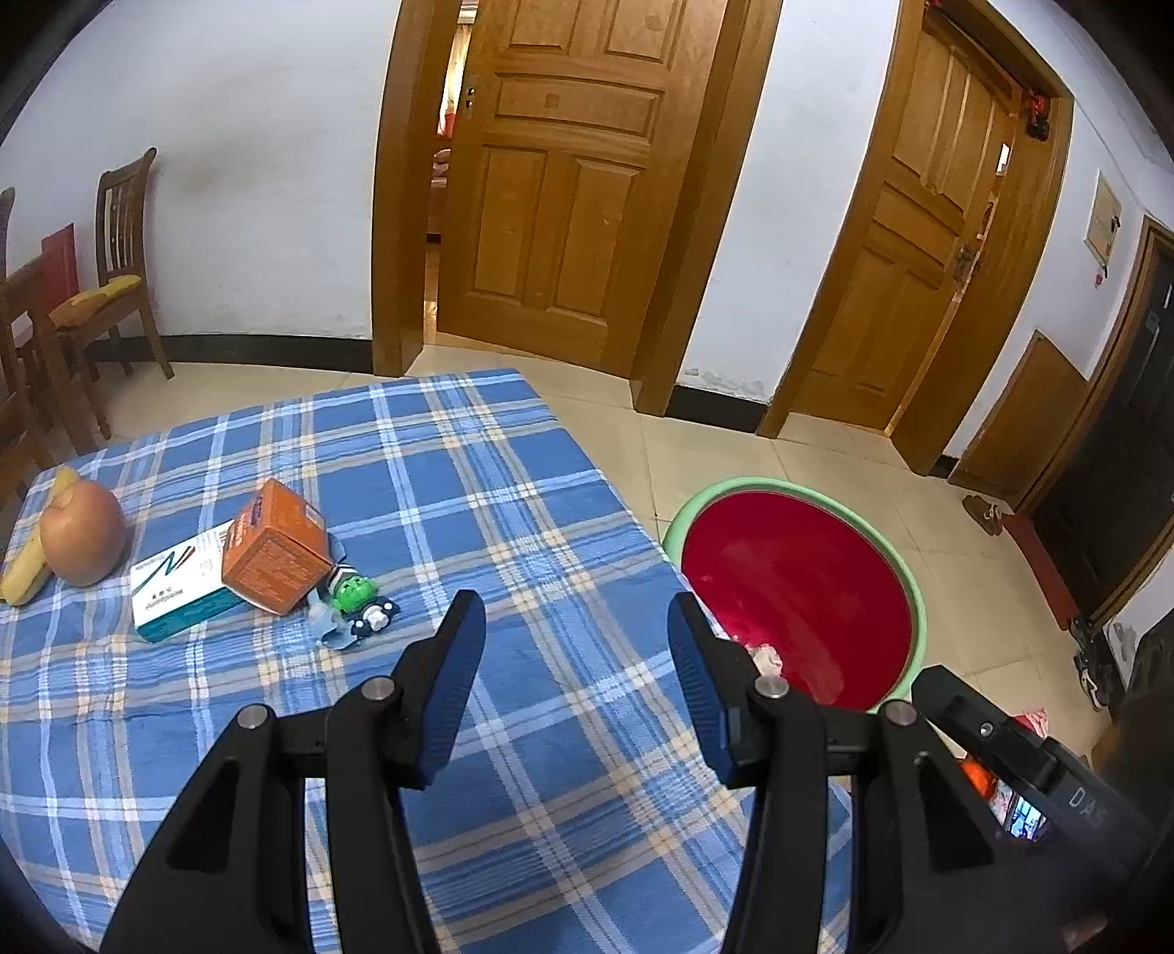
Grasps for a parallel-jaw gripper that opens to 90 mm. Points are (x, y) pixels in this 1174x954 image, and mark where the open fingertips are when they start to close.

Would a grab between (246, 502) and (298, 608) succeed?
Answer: Yes

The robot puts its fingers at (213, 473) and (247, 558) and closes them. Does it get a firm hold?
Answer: No

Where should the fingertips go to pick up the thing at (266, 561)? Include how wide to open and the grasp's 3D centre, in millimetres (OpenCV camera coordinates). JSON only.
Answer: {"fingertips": [[249, 613], [319, 497]], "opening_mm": 84, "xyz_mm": [-157, 34, 200]}

